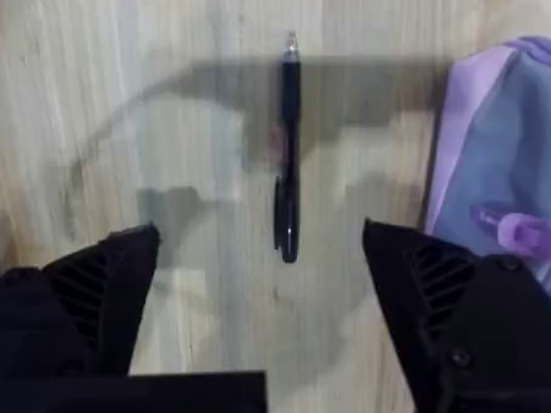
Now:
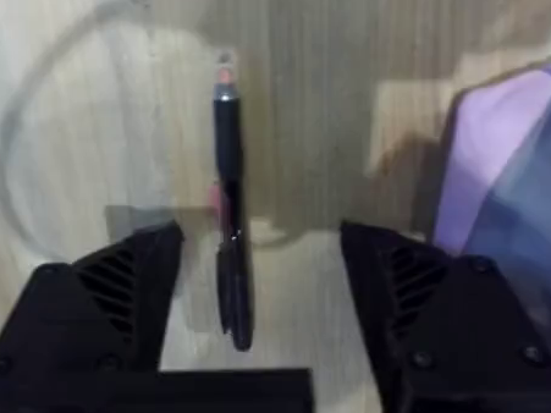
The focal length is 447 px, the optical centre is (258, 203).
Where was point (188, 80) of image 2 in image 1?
[265, 51]
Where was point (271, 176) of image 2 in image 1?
[318, 122]
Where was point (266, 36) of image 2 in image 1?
[321, 22]
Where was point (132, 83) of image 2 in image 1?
[226, 52]
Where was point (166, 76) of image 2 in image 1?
[250, 48]
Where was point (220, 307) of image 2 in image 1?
[274, 225]
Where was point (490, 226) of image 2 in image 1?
[472, 144]
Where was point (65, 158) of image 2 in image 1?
[170, 106]
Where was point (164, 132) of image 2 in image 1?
[244, 88]
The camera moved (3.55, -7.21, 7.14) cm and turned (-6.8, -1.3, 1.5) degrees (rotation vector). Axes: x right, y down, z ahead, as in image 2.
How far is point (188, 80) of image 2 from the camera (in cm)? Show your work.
In image 1: (265, 51)
Lens distortion: small
With the camera's turn undone = (265, 51) rotated by (6.8, 1.3, -1.5) degrees = (271, -11)
Shift in y = -11 − 80 = -91 px
Pixels from centre = -11 − 203 = -214 px
Depth = (focal length × move down − pixels from centre × move ahead) ÷ shift = (447 × (-7.21) − (-214) × 7.14) ÷ (-91) = (-3222.87 − (-1527.96)) ÷ (-91) = -1694.91 ÷ (-91) = 18.6 cm
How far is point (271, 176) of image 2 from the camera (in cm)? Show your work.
In image 1: (318, 122)
Lens distortion: small
With the camera's turn undone = (318, 122) rotated by (6.8, 1.3, -1.5) degrees = (327, 64)
Shift in y = 64 − 176 = -112 px
Pixels from centre = 64 − 203 = -139 px
Depth = (focal length × move down − pixels from centre × move ahead) ÷ shift = (447 × (-7.21) − (-139) × 7.14) ÷ (-112) = (-3222.87 − (-992.46)) ÷ (-112) = -2230.41 ÷ (-112) = 19.9 cm
